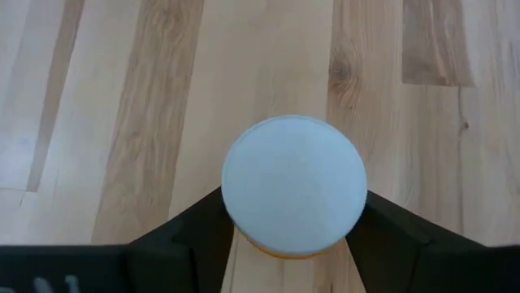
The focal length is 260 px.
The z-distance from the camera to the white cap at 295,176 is 79mm.
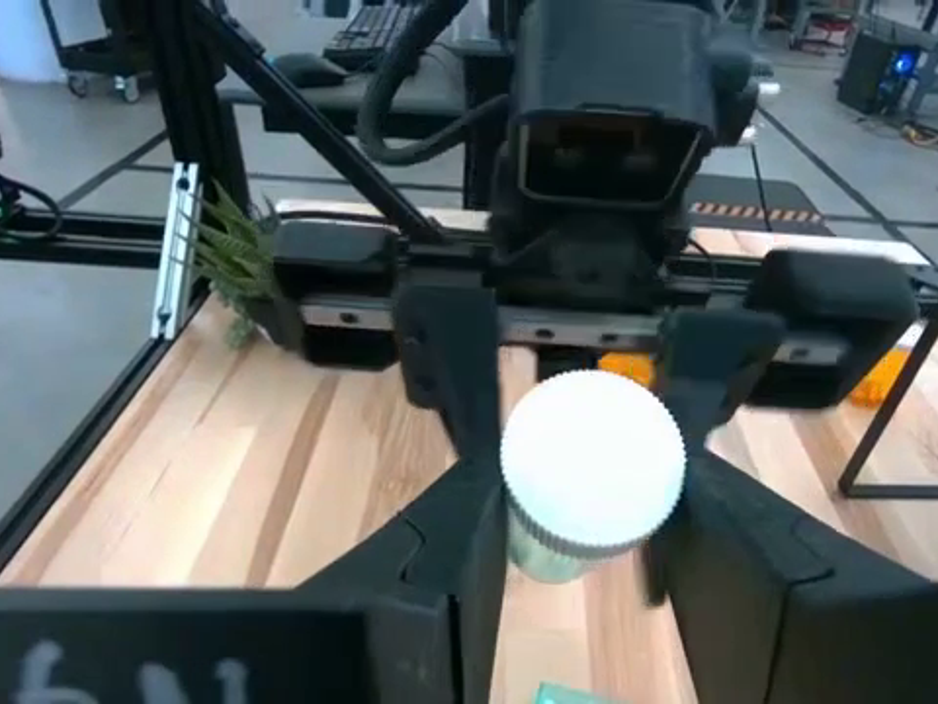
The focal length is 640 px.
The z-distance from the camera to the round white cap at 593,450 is 88mm.
